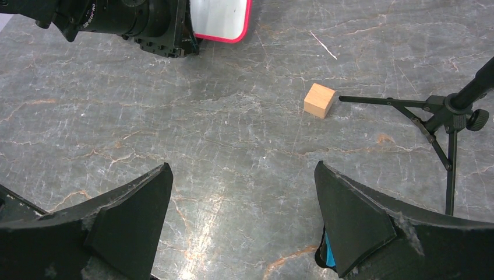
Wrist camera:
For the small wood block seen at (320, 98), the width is 0.032 m.
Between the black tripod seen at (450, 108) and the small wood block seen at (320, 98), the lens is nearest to the black tripod.
